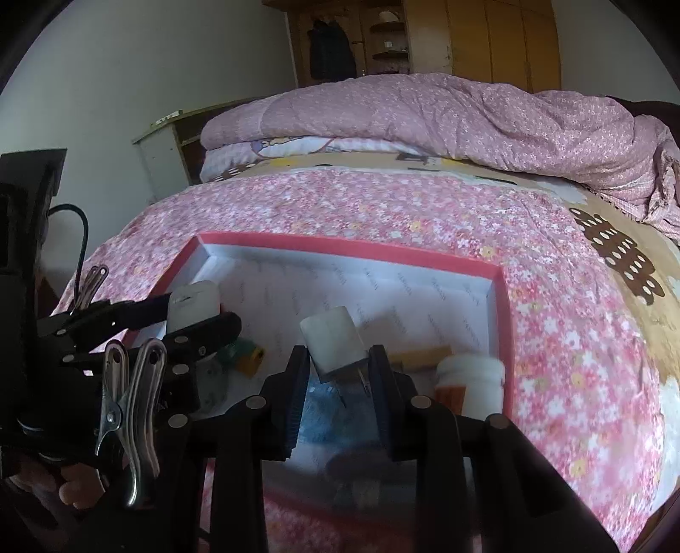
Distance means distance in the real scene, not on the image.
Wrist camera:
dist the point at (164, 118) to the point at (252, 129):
36.4in.
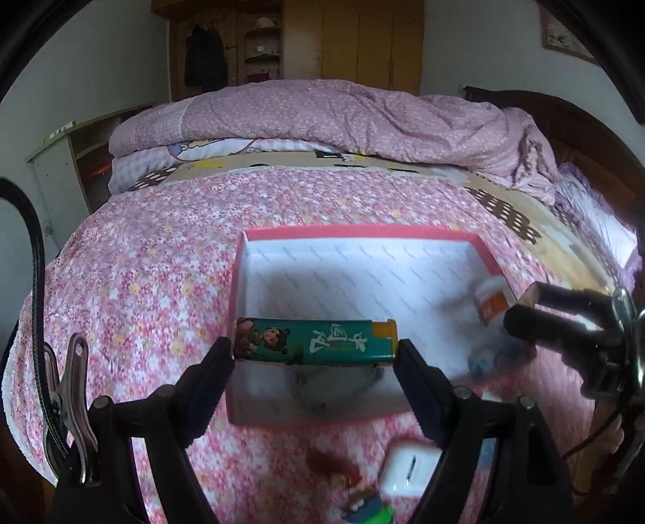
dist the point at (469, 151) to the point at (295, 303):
26.0in.
